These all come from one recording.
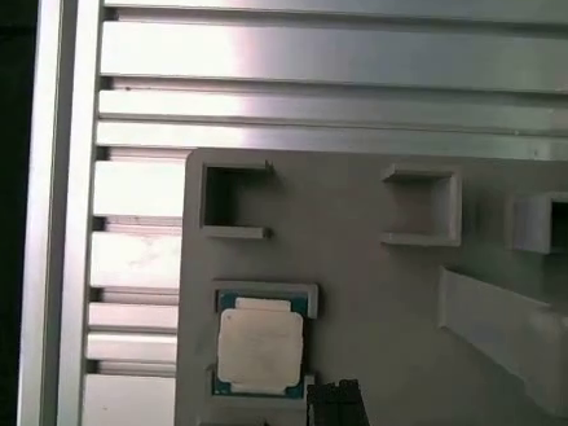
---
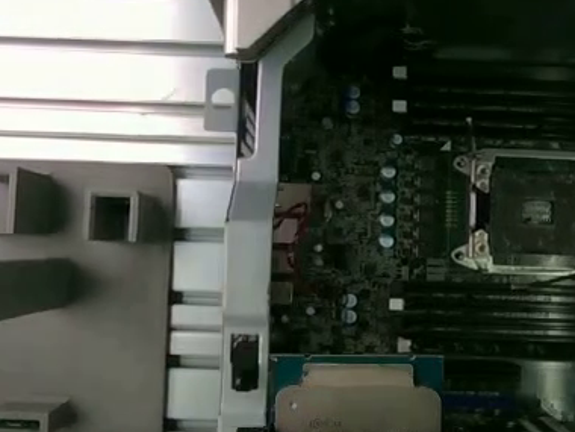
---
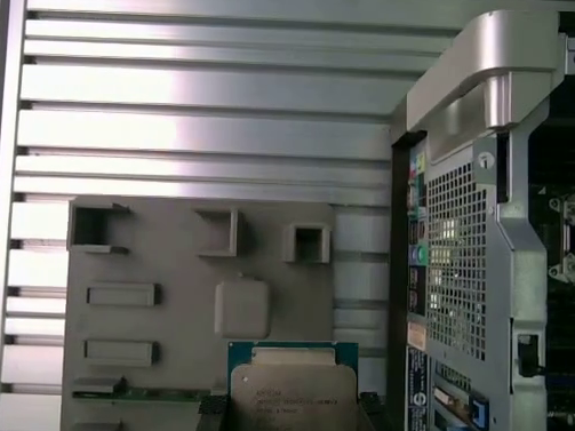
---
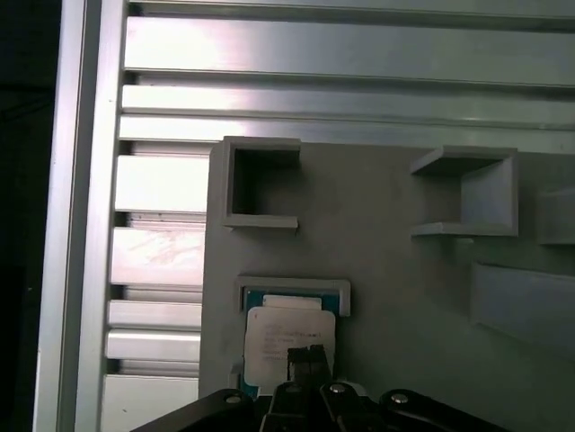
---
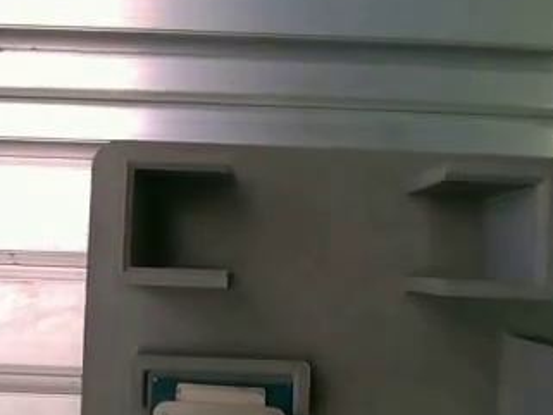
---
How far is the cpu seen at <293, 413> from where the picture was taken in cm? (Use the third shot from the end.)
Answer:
14.9 cm from the camera.
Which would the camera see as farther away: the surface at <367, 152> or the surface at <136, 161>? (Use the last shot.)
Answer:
the surface at <367, 152>
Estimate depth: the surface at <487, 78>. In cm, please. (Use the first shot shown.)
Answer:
Estimated at 28.5 cm.
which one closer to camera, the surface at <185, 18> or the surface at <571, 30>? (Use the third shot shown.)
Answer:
The surface at <571, 30> is closest.
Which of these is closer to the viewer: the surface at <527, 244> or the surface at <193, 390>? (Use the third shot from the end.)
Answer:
That's the surface at <527, 244>.
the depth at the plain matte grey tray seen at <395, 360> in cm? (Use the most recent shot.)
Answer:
23.5 cm, roughly.
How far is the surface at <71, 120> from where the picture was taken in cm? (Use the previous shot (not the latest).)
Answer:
Looks like 19.7 cm.
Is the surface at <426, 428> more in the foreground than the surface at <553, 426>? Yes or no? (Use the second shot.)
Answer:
Yes
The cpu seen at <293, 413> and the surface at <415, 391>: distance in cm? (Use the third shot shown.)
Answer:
Straight line: 24.5 cm.
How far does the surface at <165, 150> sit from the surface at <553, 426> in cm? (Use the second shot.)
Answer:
That's roughly 27.9 cm.
